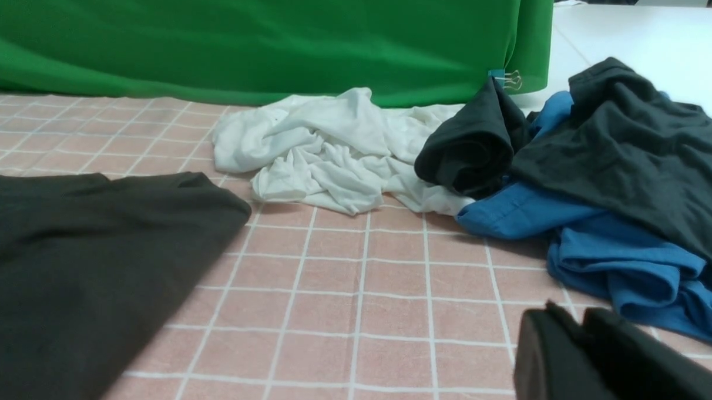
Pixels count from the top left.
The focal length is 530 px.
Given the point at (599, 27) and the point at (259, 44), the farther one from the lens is the point at (599, 27).
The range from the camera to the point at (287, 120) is 21.0 inches.
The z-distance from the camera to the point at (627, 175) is 14.9 inches.
